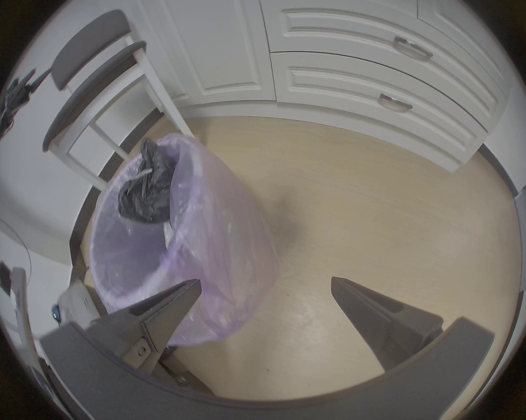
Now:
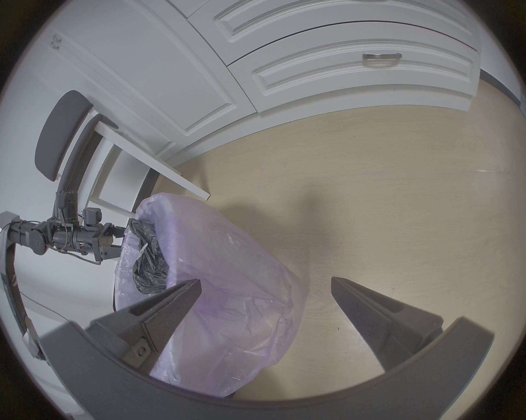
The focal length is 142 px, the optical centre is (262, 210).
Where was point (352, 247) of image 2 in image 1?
[314, 232]
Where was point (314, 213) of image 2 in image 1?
[292, 198]
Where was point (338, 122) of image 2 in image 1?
[338, 137]
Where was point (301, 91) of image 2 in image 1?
[319, 100]
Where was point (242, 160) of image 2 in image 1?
[246, 136]
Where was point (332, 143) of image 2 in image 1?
[327, 151]
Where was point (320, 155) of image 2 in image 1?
[313, 157]
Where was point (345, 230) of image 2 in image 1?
[312, 218]
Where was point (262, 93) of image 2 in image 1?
[287, 87]
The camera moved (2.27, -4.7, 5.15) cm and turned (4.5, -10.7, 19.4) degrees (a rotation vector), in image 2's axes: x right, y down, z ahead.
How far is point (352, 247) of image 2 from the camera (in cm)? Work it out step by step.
Same point in image 1: (314, 232)
Lens distortion: too large to triangulate
Estimated depth ~ 23.9 cm
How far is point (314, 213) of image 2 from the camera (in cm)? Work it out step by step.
Same point in image 1: (292, 198)
Lens distortion: small
Without the rotation = (292, 198) rotated by (-4.5, 10.7, -19.4) degrees = (316, 194)
Parallax in y = 194 - 213 = -19 px
Pixels from centre = 194 - 210 = -16 px
Depth = (focal length * move down - pixels from centre * move ahead) / parallax = (142 * (-4.7) - (-16) * 5.15) / (-19) = (-667.4 - (-82.4)) / (-19) = -585 / (-19) = 30.8 cm
